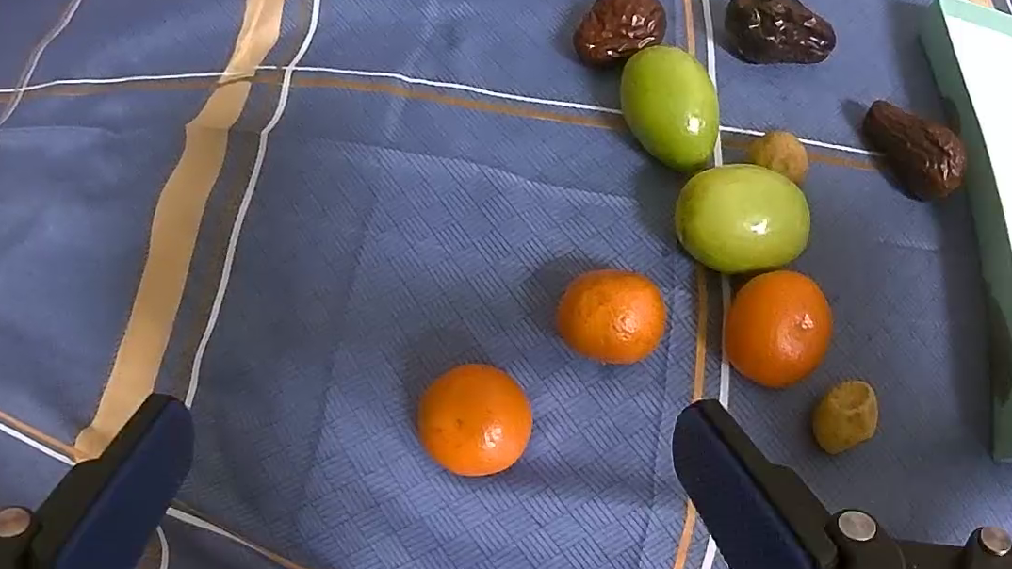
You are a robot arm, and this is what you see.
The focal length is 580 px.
If the orange at pixel 473,410 is towed to the right on screen, is it being pulled toward the small tan fruit at pixel 844,418?

yes

Of two statements, 'the small tan fruit at pixel 844,418 is left of the centre' and 'the small tan fruit at pixel 844,418 is right of the centre', which is false, the second or the first?

the first

